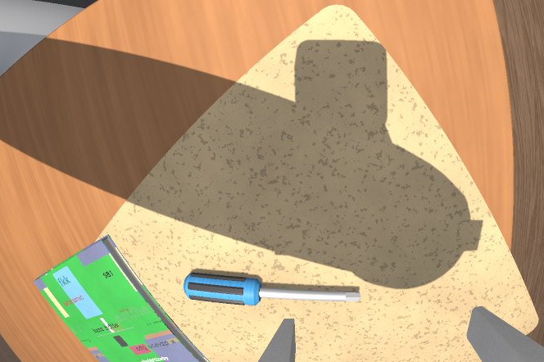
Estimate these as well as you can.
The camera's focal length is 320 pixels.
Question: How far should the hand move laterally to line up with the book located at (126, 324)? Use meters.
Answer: 0.195 m left

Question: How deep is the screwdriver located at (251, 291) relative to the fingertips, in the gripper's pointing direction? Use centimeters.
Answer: About 9.1 cm

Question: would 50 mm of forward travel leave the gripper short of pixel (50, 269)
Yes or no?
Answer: Yes

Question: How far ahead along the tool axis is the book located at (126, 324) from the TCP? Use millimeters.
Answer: About 112 mm

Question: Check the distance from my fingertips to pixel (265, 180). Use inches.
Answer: About 4.7 in

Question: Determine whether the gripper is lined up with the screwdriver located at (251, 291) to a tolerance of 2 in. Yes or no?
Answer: No

